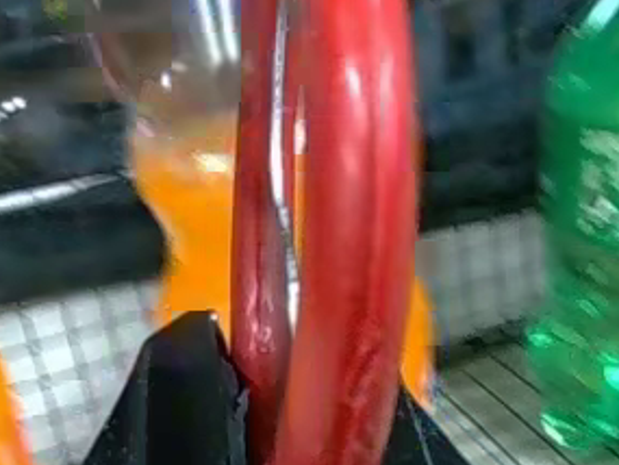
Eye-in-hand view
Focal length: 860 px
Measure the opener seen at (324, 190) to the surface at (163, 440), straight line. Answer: around 1.1 inches
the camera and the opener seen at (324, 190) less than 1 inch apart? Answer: nope
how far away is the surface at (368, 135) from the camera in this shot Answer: around 2.1 inches
